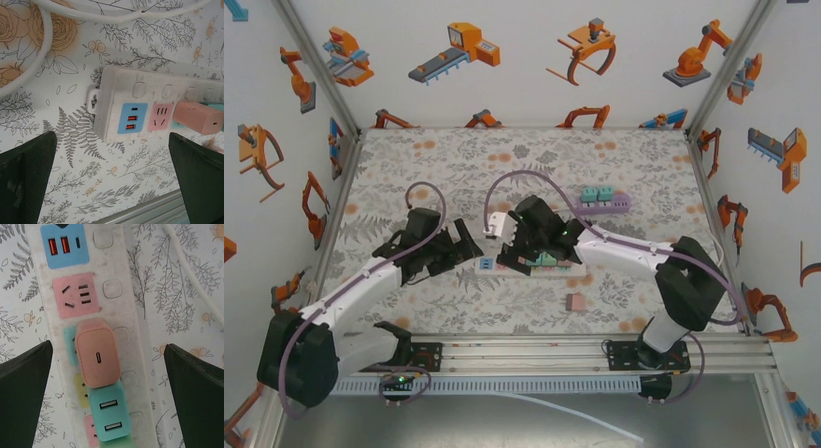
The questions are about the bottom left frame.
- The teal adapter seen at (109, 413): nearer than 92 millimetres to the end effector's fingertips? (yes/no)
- Yes
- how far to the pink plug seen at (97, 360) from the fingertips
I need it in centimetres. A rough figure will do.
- Around 1 centimetre
